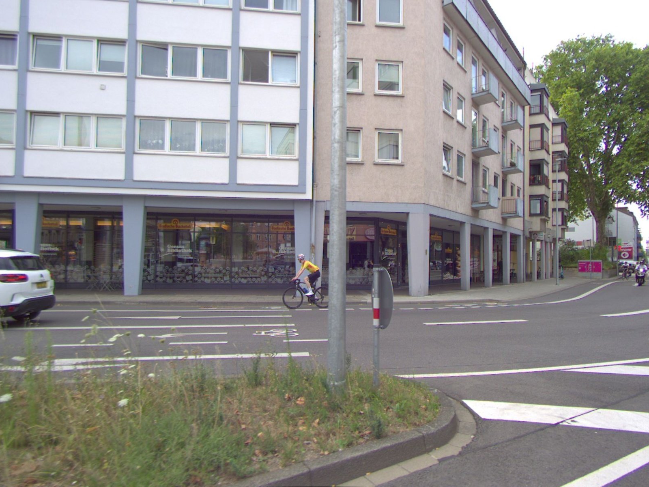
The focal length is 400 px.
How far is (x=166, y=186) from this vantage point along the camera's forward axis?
49.8 feet

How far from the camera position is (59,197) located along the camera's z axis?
15.1m

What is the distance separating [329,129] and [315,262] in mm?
9472

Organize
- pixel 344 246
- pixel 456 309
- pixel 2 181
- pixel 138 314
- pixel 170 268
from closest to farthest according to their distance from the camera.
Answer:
pixel 344 246 < pixel 138 314 < pixel 456 309 < pixel 2 181 < pixel 170 268

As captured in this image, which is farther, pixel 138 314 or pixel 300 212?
pixel 300 212

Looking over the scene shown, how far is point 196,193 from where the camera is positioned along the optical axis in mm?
15560

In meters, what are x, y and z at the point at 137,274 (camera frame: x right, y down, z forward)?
(-7.30, 1.18, 15.44)

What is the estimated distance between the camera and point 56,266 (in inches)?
340

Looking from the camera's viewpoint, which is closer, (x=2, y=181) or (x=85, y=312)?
(x=85, y=312)

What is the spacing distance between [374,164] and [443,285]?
945 cm

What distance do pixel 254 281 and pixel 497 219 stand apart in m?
15.8

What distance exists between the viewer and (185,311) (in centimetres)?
1115

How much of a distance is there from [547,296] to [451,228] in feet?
33.3

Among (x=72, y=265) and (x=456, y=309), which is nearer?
(x=72, y=265)

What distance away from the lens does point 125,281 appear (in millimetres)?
15296

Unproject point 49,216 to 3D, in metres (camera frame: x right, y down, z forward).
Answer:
(-12.37, -1.16, 17.79)

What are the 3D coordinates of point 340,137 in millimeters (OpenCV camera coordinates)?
(155, -1003, 3949)

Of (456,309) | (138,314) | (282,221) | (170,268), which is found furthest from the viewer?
(170,268)

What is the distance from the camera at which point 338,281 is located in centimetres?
378

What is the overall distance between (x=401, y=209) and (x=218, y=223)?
1139 centimetres

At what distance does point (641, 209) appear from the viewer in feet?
190

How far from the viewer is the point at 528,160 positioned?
31.3 m

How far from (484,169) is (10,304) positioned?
2269 centimetres
